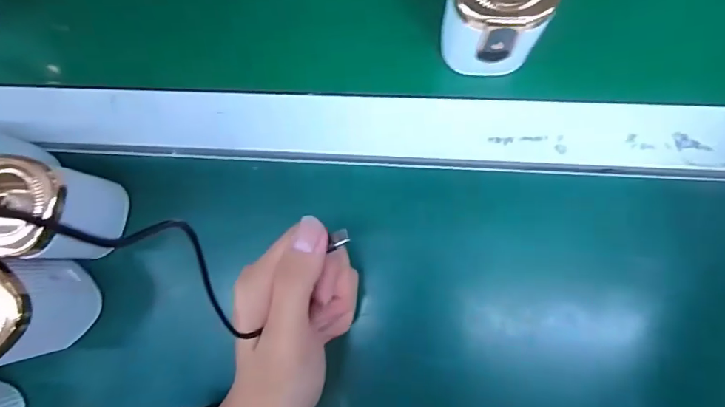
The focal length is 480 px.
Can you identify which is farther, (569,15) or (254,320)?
(569,15)

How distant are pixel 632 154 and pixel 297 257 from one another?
0.214 meters

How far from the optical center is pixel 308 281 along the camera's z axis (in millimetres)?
235

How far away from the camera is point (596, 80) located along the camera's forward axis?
494 mm

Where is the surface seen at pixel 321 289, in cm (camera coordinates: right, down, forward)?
(-2.2, 4.5, 24.9)

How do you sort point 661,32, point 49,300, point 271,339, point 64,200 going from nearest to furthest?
point 271,339, point 64,200, point 49,300, point 661,32

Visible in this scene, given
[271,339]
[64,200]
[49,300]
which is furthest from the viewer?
[49,300]

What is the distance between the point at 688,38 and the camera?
0.443 metres

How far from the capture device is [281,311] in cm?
23.1

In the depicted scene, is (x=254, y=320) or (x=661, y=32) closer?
(x=254, y=320)

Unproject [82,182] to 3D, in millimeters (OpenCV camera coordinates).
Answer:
(-167, -12, 279)

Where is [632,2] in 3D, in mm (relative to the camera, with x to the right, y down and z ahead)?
(252, -188, 457)

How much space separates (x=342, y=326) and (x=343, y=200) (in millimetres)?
184

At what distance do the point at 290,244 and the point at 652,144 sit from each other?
0.743 ft

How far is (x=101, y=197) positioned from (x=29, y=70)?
0.191 metres

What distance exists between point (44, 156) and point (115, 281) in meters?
0.100

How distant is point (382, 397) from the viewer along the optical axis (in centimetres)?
37.4

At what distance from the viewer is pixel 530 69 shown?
51.4 centimetres

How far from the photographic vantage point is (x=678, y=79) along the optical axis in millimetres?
458

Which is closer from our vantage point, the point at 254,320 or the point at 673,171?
the point at 254,320

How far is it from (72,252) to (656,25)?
51.8cm

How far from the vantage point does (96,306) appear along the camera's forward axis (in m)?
0.320

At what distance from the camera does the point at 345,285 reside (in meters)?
0.266
